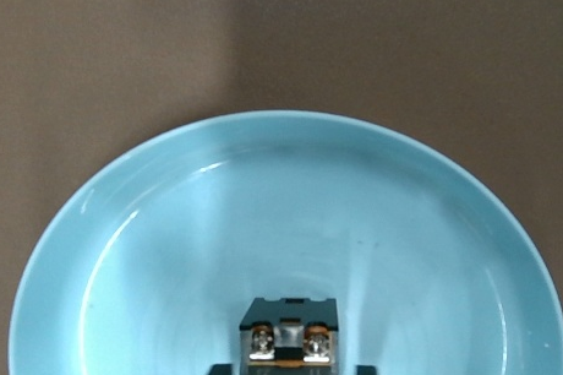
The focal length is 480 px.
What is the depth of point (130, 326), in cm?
16.5
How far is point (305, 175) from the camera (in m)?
0.15
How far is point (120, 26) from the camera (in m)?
0.15
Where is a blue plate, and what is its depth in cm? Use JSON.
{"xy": [233, 210], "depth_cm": 15.5}
